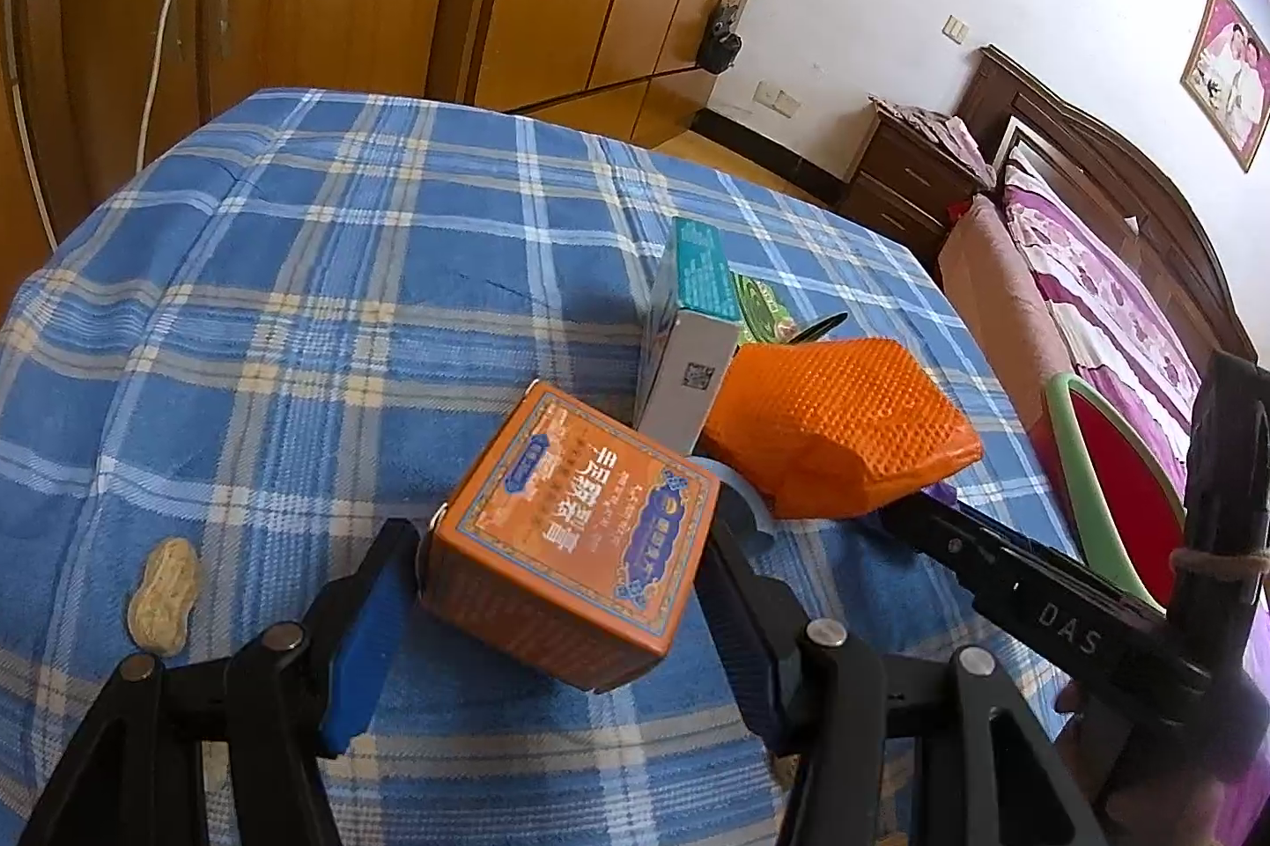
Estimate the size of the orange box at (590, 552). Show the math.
Physical span ≈ 4.6 cm
Edge pixels: (461, 483), (685, 603)
Apparent span = sqrt((685 - 461)^2 + (603 - 483)^2) = 254 px
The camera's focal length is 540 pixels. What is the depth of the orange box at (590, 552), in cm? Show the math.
Distance from the camera = focal length * physical span / apparent span = 540 * 4.6 / 254 = 9.8 cm
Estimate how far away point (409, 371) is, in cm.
18.0
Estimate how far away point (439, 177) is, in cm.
27.0
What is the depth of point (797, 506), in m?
0.163
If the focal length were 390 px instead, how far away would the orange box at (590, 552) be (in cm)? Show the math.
Distance from the camera = focal length * physical span / apparent span = 390 * 4.6 / 254 = 7.1 cm
